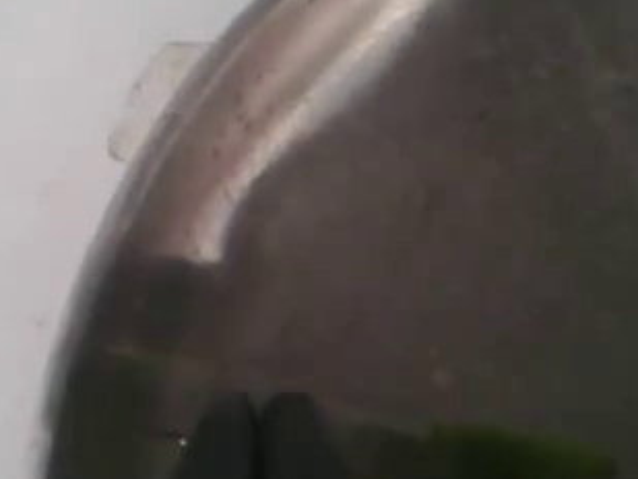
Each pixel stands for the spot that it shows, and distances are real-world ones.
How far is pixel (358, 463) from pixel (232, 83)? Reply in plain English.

~6.7 centimeters

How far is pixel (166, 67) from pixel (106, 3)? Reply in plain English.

~1.5 centimeters

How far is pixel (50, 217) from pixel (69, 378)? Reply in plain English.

~2.6 centimeters

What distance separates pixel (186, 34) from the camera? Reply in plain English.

Pixel (186, 34) sits about 17.4 centimeters away.

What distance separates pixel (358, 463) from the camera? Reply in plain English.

Its depth is about 16.6 centimeters.

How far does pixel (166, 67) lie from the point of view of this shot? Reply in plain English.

That's 17.2 centimeters.

